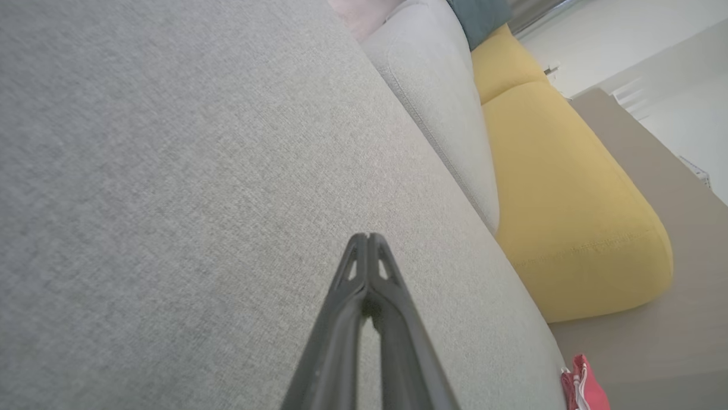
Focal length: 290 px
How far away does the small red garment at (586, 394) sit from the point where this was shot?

46.5 cm

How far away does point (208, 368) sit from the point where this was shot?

11.8 cm

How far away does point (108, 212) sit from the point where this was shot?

11.1 cm

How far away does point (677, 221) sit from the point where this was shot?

84.1 cm

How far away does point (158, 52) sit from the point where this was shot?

15.0 cm

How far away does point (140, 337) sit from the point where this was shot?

10.6 cm

